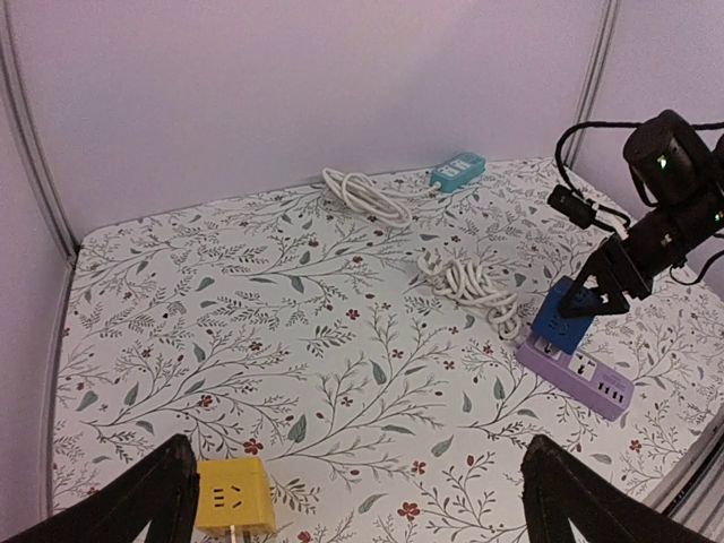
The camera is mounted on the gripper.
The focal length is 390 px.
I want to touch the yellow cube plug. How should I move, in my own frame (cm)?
9.8 cm to the left, 18.6 cm down and 9.2 cm forward
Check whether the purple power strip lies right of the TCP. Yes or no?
Yes
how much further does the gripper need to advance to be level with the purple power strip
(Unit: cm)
22.4 cm
